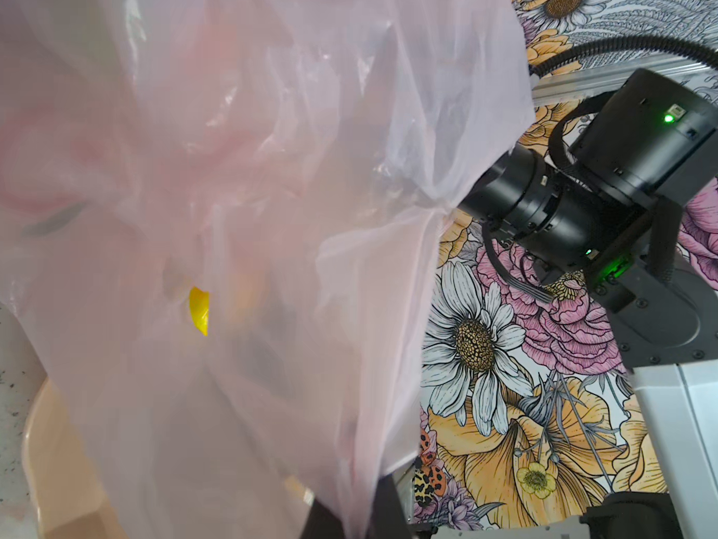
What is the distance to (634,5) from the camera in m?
0.54

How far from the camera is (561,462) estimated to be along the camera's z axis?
70.2 cm

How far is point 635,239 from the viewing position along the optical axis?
0.734 ft

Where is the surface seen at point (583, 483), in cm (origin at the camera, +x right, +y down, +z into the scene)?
(41.6, 36.8, 68.3)

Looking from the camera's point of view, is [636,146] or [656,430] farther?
[656,430]

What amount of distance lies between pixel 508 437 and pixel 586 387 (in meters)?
0.18

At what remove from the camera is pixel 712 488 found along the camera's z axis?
10.42 inches

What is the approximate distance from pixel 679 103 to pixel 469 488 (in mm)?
780

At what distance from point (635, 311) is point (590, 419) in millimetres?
570

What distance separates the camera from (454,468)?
2.598 feet

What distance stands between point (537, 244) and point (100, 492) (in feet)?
1.05

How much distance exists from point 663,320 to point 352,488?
25.4 cm

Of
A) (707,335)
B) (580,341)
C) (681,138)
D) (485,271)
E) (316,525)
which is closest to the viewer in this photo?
(316,525)

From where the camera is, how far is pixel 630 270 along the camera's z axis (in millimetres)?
222

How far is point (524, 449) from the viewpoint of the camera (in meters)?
0.73

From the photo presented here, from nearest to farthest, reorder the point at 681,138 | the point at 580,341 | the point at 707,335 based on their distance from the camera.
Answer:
the point at 681,138 < the point at 707,335 < the point at 580,341

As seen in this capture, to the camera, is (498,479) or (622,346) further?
(498,479)

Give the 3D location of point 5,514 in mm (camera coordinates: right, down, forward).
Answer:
(-198, 128, 206)

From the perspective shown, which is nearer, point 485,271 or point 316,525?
point 316,525

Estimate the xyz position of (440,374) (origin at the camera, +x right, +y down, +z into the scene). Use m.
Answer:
(0.185, 0.221, 0.818)

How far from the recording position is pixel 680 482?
0.900 feet

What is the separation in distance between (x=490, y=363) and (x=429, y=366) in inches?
5.32

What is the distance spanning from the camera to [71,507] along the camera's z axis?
0.636 ft
